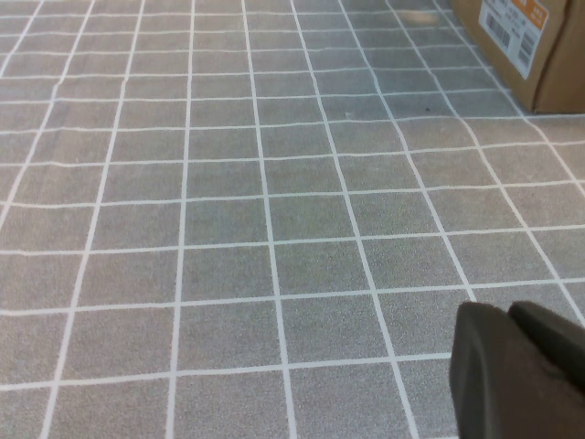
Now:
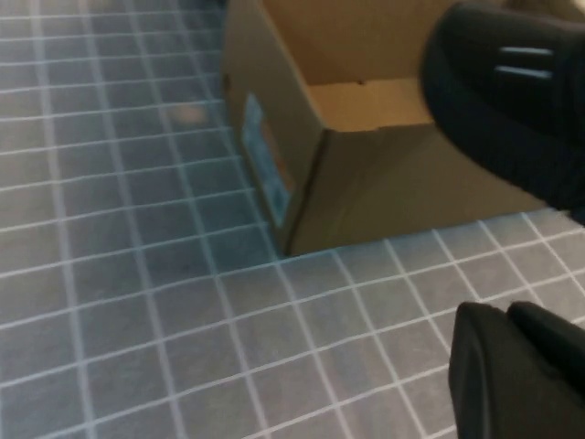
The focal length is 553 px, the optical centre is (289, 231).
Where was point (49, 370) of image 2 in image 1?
[306, 159]
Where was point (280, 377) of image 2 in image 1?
[538, 192]
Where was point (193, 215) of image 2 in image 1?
[431, 78]
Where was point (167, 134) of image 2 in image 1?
[402, 29]
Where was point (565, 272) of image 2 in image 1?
out of view
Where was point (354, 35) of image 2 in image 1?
out of view
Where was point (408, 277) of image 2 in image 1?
out of view
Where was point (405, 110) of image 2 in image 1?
out of view
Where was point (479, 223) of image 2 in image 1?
out of view
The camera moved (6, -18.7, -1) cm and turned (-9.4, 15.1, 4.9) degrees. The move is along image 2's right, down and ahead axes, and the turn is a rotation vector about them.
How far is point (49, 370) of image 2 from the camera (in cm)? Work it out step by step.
In image 1: (306, 159)
Lens distortion: small
With the camera's turn undone = (306, 159) rotated by (9.4, -15.1, -4.9) degrees = (145, 65)
Disparity in y = 65 - 370 = -305 px
Pixels from centre = 65 - 231 = -166 px
Depth = (focal length * move down - pixels from centre * move ahead) / disparity = (553 * (-18.7) - (-166) * (-1)) / (-305) = (-10341.1 - 166) / (-305) = -10507.1 / (-305) = 34.4 cm
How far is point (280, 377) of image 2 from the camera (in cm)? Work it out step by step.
In image 1: (538, 192)
Lens distortion: small
With the camera's turn undone = (538, 192) rotated by (9.4, -15.1, -4.9) degrees = (374, 91)
Disparity in y = 91 - 377 = -286 px
Pixels from centre = 91 - 231 = -140 px
Depth = (focal length * move down - pixels from centre * move ahead) / disparity = (553 * (-18.7) - (-140) * (-1)) / (-286) = (-10341.1 - 140) / (-286) = -10481.1 / (-286) = 36.6 cm
